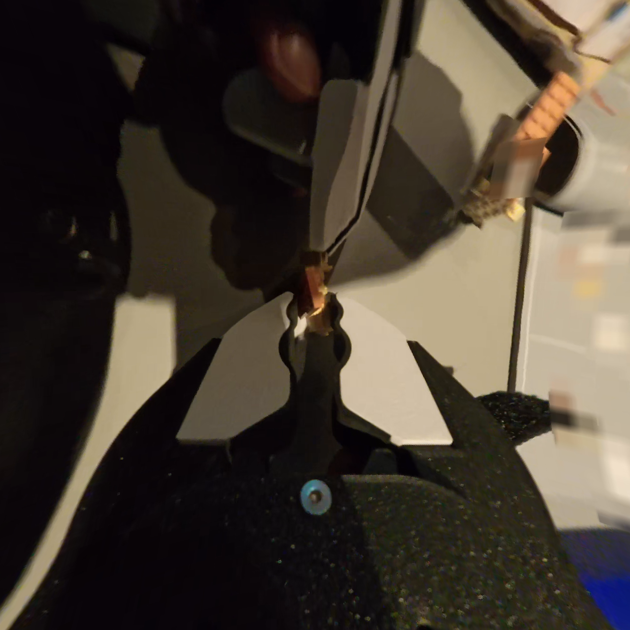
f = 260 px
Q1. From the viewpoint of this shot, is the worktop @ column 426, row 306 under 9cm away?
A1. No

